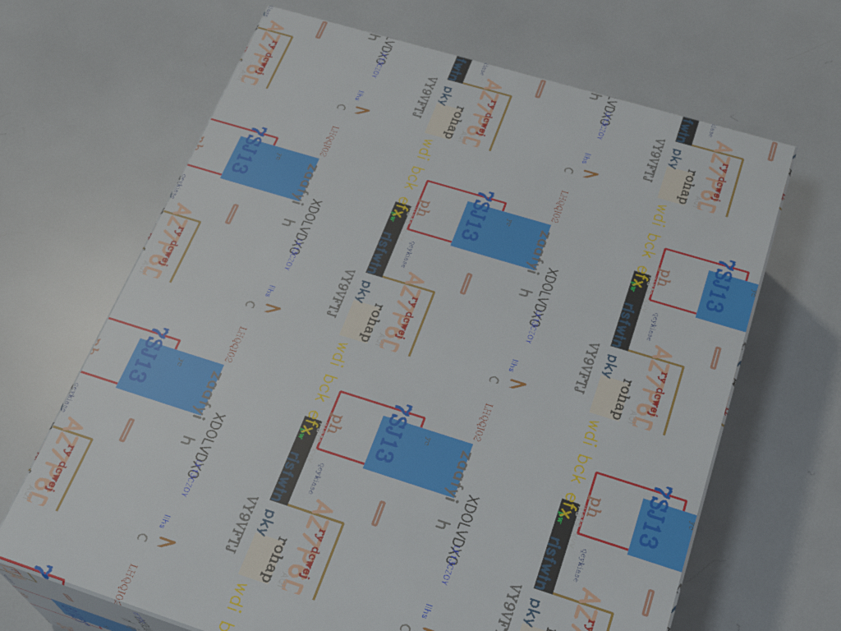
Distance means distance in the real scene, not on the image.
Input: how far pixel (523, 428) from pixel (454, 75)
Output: 11.1 cm.
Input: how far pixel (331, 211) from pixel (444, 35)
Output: 13.3 cm.
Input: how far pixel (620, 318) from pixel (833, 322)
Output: 10.3 cm.
